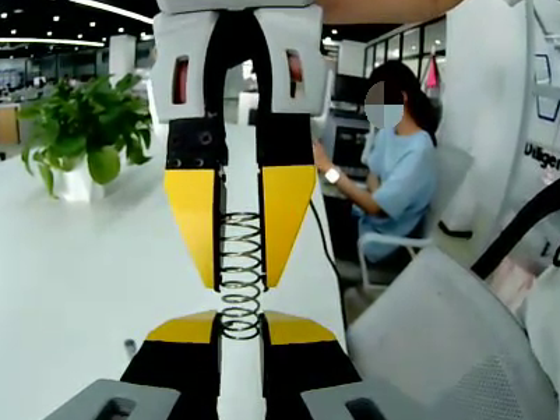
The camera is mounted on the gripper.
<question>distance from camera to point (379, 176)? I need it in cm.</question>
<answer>117.4 cm</answer>
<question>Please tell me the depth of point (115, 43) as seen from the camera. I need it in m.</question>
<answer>4.720 m</answer>
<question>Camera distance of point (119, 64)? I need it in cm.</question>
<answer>492.9 cm</answer>
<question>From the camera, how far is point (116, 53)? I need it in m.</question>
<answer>4.811 m</answer>
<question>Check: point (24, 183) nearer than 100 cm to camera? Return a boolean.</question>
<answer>True</answer>
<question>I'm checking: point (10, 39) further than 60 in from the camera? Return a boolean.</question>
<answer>True</answer>
